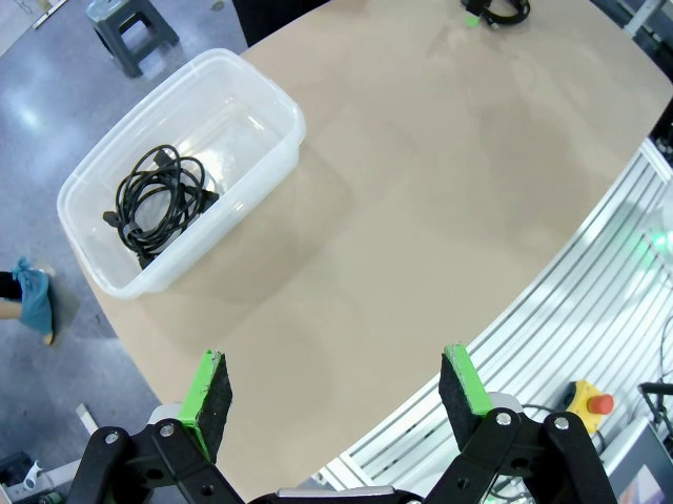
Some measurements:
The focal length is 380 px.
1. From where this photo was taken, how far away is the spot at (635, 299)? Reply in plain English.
The z-distance from the camera to the spot at (635, 299) is 622 millimetres.
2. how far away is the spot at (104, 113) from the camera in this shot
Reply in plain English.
The spot at (104, 113) is at a depth of 1639 millimetres.
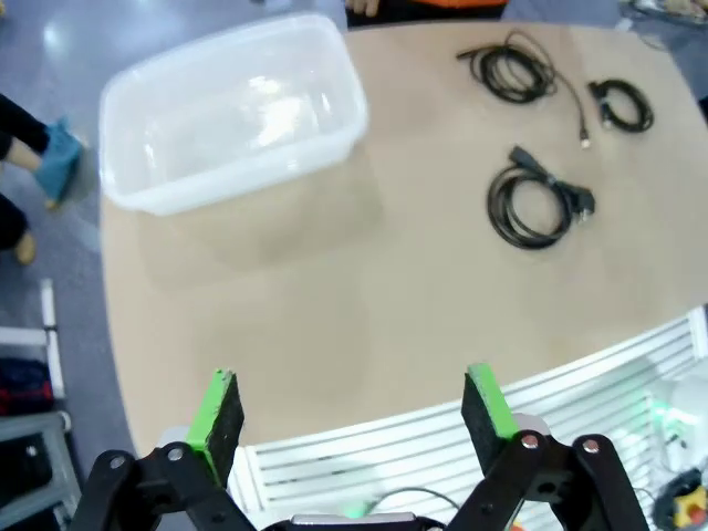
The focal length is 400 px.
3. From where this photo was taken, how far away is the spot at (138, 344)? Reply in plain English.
The z-distance from the camera to the spot at (138, 344) is 497 millimetres.
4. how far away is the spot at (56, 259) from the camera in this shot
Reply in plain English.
The spot at (56, 259) is at a depth of 1410 millimetres.
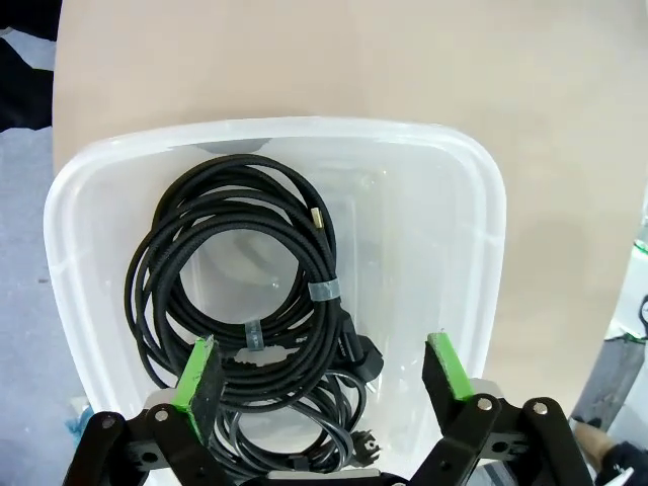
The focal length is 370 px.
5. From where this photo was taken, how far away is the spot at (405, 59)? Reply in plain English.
The z-distance from the camera to the spot at (405, 59) is 235 millimetres.
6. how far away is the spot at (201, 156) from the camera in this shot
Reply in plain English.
The spot at (201, 156) is at a depth of 222 millimetres.
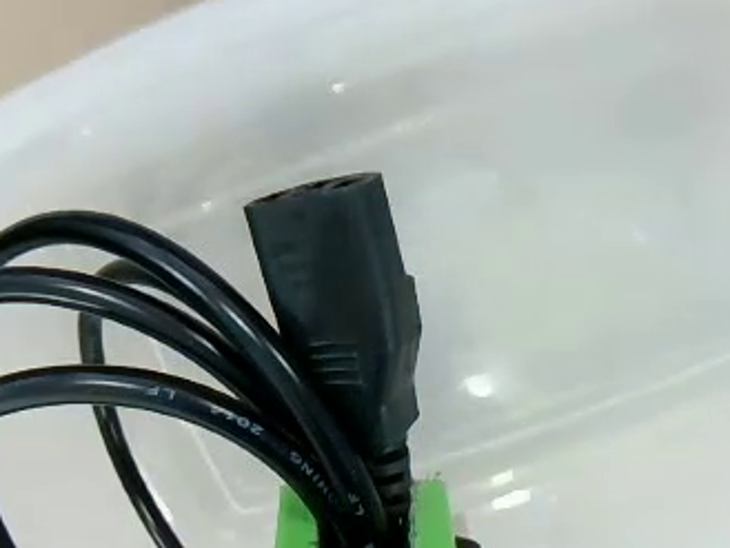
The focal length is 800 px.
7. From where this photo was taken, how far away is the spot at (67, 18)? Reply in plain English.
The z-distance from the camera to the spot at (67, 18) is 262 millimetres.
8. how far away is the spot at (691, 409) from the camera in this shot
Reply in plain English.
The spot at (691, 409) is at a depth of 295 millimetres.
